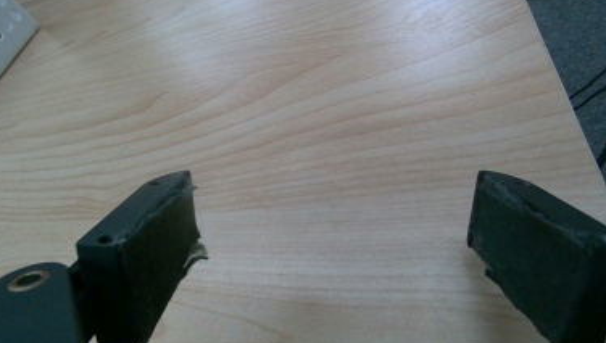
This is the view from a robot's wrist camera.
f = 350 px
the point at (x=120, y=200) distance to camera	174 mm
the point at (x=137, y=253) distance to camera	69 mm
the point at (x=592, y=206) distance to camera	107 mm
the point at (x=155, y=5) distance to camera	291 mm
the point at (x=456, y=115) distance to camera	140 mm
the point at (x=36, y=279) distance to camera	64 mm
